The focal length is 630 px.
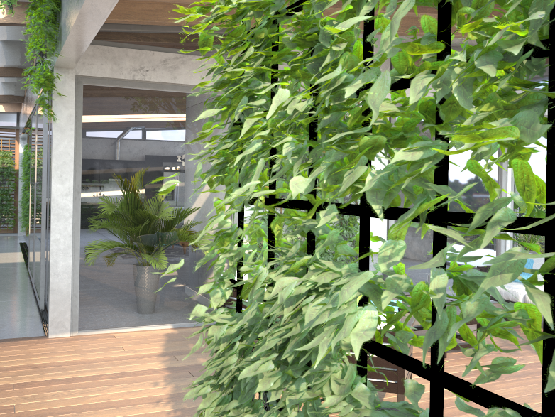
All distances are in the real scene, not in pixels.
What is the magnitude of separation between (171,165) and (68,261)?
1.45 metres

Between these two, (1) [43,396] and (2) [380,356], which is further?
(1) [43,396]

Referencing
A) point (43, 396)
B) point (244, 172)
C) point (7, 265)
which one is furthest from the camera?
point (7, 265)

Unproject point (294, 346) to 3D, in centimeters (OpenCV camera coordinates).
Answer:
(3, 26, 119)

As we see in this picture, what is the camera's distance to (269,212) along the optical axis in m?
1.43

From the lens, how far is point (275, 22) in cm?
140

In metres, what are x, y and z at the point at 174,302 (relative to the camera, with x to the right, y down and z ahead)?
(-1.12, 1.02, 6.94)

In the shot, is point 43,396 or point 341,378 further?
point 43,396

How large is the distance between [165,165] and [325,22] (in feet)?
19.2

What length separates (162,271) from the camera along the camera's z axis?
270 inches

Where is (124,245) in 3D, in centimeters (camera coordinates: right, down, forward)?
(-162, 39, 669)

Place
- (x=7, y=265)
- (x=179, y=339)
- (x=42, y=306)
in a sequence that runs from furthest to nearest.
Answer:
1. (x=7, y=265)
2. (x=42, y=306)
3. (x=179, y=339)

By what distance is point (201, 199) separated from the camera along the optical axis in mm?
7008

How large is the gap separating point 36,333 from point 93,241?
115cm

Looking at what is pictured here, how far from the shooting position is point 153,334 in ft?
21.6

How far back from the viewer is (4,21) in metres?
7.25

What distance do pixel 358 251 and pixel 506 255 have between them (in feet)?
1.85

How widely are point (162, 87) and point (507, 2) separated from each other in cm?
628

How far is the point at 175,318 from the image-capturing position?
6954 mm

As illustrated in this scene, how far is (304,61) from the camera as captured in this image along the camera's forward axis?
1.26m

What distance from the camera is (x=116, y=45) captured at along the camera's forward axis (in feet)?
21.4

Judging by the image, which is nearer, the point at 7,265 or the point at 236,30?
the point at 236,30

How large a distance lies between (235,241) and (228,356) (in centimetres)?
28
